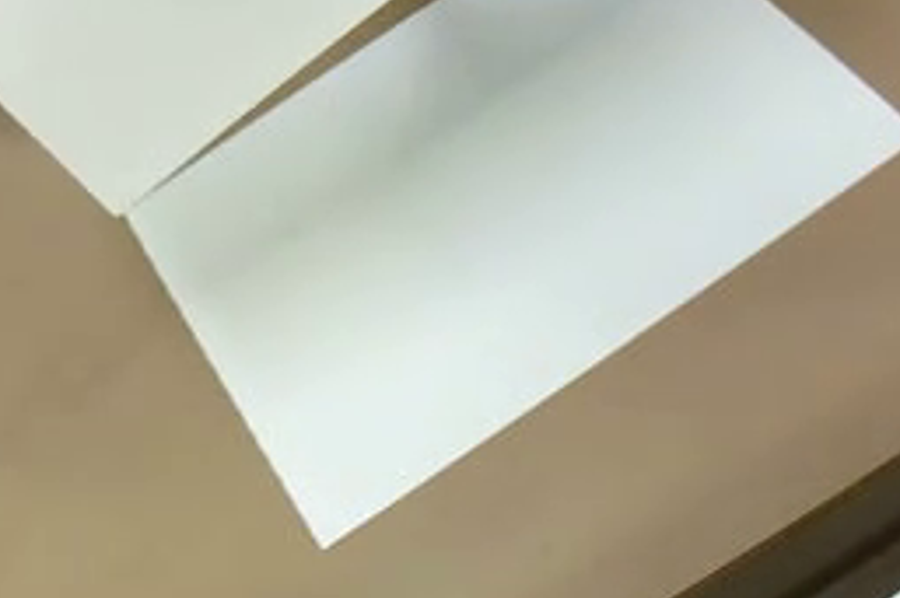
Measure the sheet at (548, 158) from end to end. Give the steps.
Actual span ≈ 29.1 cm
Opposite edges: (225, 380), (768, 8)
Apparent span = √((768 - 225)² + (380 - 8)²) = 658 px
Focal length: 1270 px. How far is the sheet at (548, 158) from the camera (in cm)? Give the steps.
Depth = focal length × actual span / apparent span = 1270 × 29.1 / 658 = 56.2 cm
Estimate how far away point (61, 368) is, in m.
0.56
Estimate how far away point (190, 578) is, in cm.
49.5
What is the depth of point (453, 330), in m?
0.51
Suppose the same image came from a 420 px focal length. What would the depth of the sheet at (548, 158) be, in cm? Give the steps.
Depth = focal length × actual span / apparent span = 420 × 29.1 / 658 = 18.6 cm
